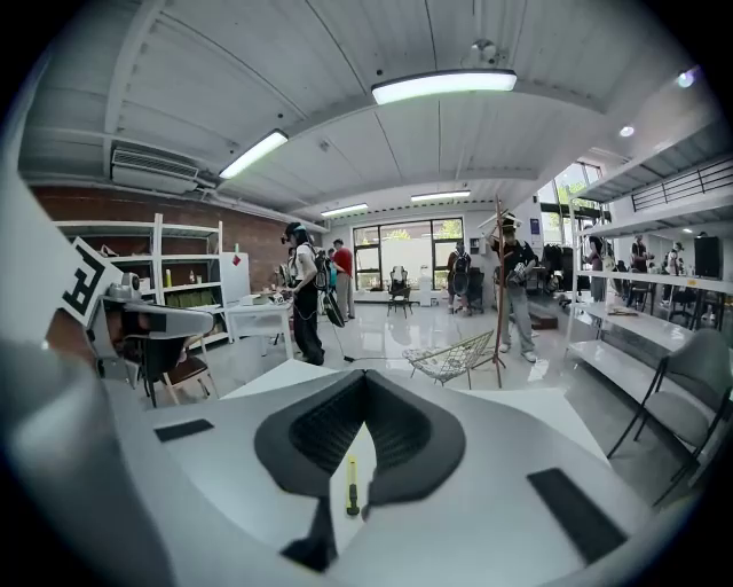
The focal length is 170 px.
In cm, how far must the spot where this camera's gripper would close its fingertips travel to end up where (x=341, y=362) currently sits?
216.4

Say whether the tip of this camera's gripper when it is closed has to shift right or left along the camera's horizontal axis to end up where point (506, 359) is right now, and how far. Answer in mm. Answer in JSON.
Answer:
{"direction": "right", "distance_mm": 1688}

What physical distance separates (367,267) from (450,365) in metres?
4.522

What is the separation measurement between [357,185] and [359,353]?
10.630 ft

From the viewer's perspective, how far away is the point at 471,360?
946 mm

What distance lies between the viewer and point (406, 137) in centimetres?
191.2

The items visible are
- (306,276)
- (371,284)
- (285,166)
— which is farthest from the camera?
(371,284)

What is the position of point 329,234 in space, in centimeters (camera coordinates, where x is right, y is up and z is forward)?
(-132.1, 186.0, 548.9)

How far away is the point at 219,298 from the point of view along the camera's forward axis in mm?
2378

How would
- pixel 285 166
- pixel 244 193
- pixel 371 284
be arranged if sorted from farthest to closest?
pixel 371 284
pixel 244 193
pixel 285 166

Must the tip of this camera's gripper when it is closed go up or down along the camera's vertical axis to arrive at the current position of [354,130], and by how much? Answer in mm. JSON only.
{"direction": "up", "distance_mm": 2133}

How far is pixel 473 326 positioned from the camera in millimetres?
2967

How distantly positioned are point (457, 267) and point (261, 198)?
4.626m

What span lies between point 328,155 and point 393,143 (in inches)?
39.79

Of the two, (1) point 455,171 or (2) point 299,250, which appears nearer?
(2) point 299,250

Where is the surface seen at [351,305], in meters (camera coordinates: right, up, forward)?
(-0.394, -0.316, 3.698)

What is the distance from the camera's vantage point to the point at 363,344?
258.7 cm

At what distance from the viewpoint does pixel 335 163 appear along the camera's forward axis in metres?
2.498

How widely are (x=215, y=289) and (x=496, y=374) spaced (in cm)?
409.1

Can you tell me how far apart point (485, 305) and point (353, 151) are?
461.0 cm

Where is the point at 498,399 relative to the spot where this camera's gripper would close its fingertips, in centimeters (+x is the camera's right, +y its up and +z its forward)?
(30.4, -19.7, 19.8)

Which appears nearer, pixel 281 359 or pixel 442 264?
pixel 281 359

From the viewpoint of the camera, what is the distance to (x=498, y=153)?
77.14 inches

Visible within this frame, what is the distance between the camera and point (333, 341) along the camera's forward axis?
8.886ft

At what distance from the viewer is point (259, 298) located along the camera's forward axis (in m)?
1.616

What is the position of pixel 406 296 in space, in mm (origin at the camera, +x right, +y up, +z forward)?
(817, -123, 3812)

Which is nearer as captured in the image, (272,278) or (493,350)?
(493,350)
